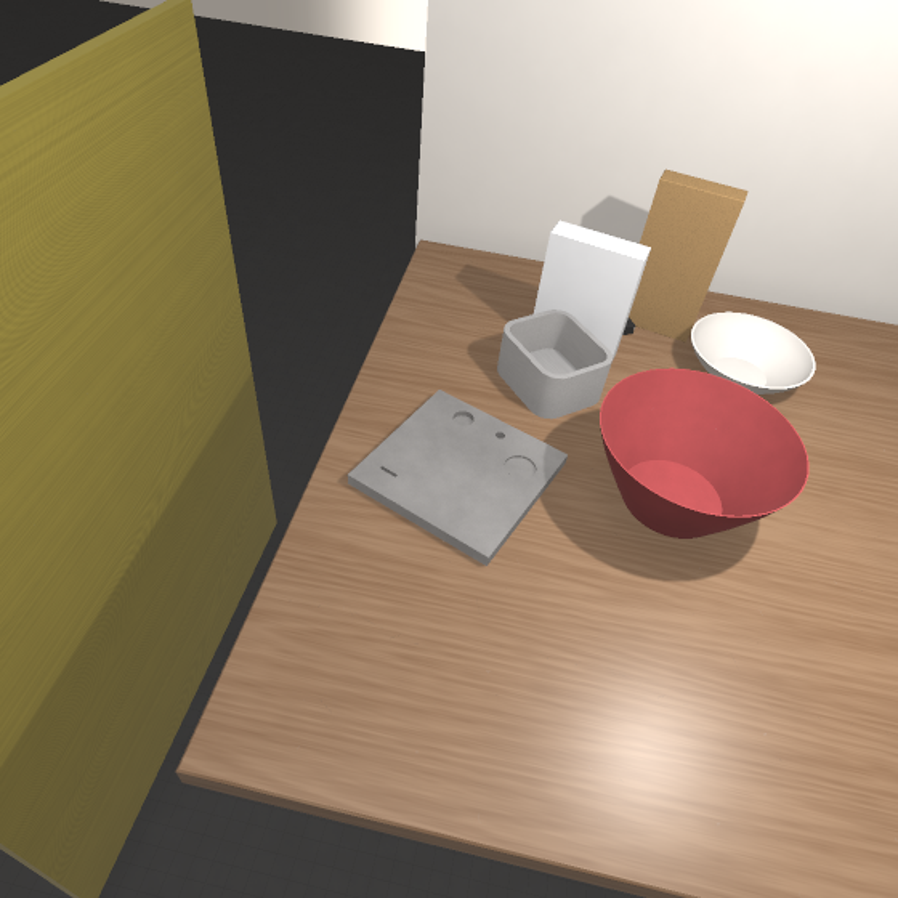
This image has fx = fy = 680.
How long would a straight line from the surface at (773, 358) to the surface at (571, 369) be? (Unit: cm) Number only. 29.5
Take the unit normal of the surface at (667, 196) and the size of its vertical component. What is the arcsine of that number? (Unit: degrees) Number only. 0
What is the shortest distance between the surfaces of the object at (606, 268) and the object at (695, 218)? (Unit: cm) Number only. 8.0
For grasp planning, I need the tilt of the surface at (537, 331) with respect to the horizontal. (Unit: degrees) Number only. 90
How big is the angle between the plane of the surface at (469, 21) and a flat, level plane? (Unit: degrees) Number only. 90
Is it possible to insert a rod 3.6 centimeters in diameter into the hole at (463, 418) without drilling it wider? nope
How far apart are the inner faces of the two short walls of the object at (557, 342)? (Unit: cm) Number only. 11.1
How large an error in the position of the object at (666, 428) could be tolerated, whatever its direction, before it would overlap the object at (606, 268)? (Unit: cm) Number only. 12.6
